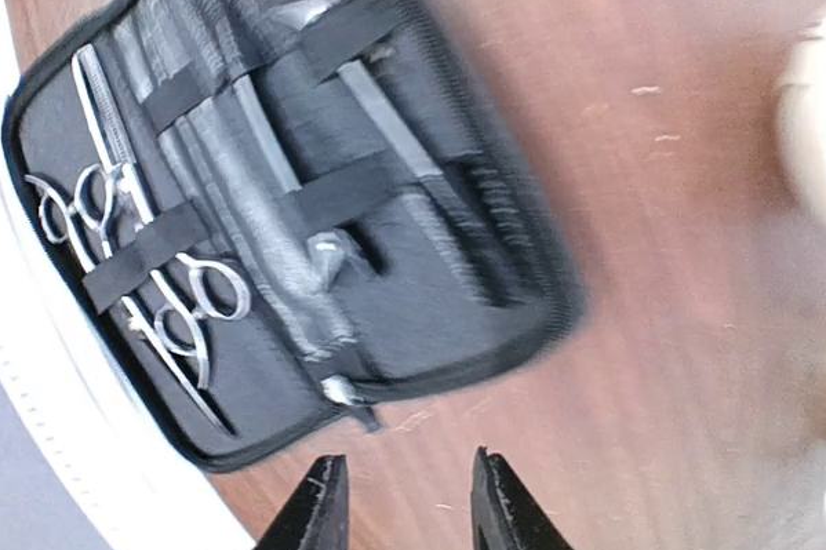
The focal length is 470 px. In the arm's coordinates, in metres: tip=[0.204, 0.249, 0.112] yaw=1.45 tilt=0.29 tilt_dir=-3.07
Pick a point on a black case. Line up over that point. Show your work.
Black case: at (428, 339)
Spot straight below the gripper: (422, 337)
Gap right in the picture ~ 0.003 m
Gap up in the picture ~ -0.001 m
Picture right, in the arm's axes = (cos(yaw), sin(yaw)) = (cos(1.45), sin(1.45)) = (0.121, 0.993)
Picture up, in the arm's axes = (-sin(yaw), cos(yaw)) = (-0.993, 0.121)
Move = gap right * picture right + gap up * picture up = 0.003 * (0.121, 0.993) + (-0.001) * (-0.993, 0.121) = (0.001, 0.003) m
Target = tip + move = (0.204, 0.249) + (0.001, 0.003) = (0.205, 0.252) m
Length of the move = sqrt(0.001**2 + 0.003**2) = 0.003 m
Lined up already (within 0.02 m)? 0.003 < 0.02, so yes
